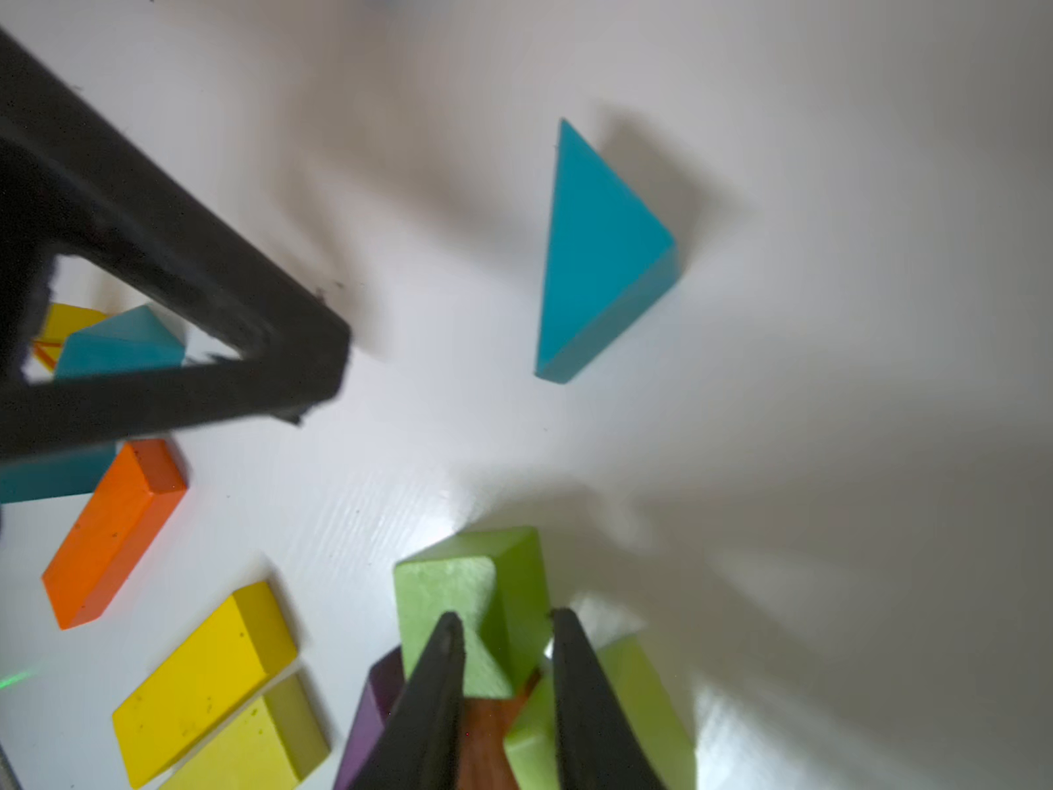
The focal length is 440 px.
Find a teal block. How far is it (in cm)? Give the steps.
Location: (611, 248)
Opposite edges: (548, 250), (677, 263)
Size in the image = √((677 − 548)² + (263 − 250)²) = 130 px
Actual size ≈ 3.1 cm
Depth = focal length × actual size ÷ size in the image = 440 × 3.1 ÷ 130 = 10.5 cm
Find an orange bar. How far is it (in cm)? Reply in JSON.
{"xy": [142, 486], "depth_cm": 17.5}
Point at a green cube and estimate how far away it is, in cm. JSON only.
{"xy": [664, 738], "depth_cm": 10.4}
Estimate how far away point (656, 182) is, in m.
0.119
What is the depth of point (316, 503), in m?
0.157
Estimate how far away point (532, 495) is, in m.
0.128
